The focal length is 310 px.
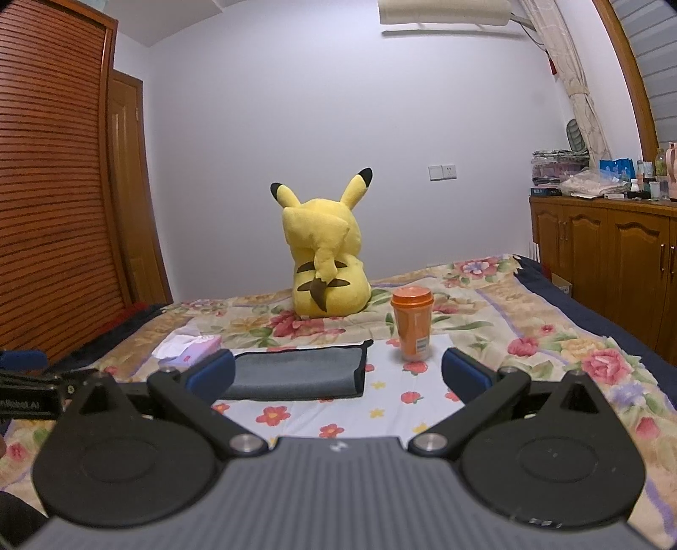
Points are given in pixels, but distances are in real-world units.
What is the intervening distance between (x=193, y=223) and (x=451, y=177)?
173.6 cm

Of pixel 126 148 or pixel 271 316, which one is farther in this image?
pixel 126 148

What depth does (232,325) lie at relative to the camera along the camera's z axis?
1.001m

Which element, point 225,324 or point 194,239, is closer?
point 225,324

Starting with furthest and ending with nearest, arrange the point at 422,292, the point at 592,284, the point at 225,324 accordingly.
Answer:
the point at 592,284, the point at 225,324, the point at 422,292

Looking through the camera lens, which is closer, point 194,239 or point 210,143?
point 210,143

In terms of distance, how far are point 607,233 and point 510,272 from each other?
617 millimetres

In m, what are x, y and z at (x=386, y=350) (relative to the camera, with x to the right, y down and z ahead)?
(0.097, 0.153, 0.652)

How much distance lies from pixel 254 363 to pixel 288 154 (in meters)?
1.529

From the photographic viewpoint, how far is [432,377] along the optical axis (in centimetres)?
52.0

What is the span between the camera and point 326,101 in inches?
68.09

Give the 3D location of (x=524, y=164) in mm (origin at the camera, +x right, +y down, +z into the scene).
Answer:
(1193, -739, 1690)

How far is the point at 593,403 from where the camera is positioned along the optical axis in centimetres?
6.0

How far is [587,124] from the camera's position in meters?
1.200

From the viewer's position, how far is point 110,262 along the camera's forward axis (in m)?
0.956

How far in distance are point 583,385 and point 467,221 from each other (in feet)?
6.405

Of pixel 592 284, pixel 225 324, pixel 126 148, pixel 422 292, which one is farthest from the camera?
pixel 126 148

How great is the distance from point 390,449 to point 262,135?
81.01 inches

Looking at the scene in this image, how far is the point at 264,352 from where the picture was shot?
27.88 inches

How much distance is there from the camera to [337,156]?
181.5 cm

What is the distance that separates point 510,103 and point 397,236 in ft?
3.987

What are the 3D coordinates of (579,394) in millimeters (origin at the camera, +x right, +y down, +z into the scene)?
(71, 35, 69)

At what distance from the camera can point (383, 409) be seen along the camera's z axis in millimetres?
456
